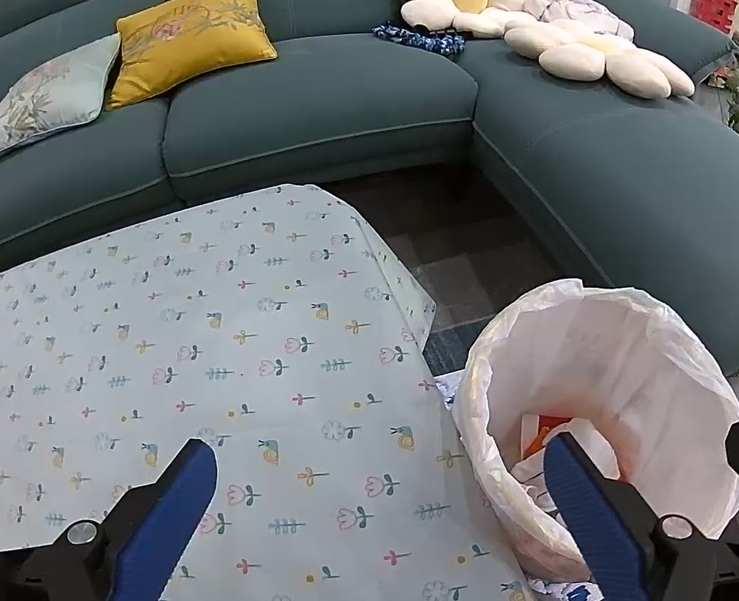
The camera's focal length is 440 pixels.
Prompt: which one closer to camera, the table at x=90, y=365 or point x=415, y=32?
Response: The table at x=90, y=365

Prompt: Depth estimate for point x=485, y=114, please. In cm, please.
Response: Approximately 87.7 cm

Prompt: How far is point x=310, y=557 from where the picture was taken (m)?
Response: Approximately 0.247 m

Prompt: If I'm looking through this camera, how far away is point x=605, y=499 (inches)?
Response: Approximately 3.1 in

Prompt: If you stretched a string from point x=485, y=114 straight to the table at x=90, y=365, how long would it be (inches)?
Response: Approximately 34.3 in

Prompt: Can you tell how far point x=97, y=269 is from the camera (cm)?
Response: Approximately 43.6 cm

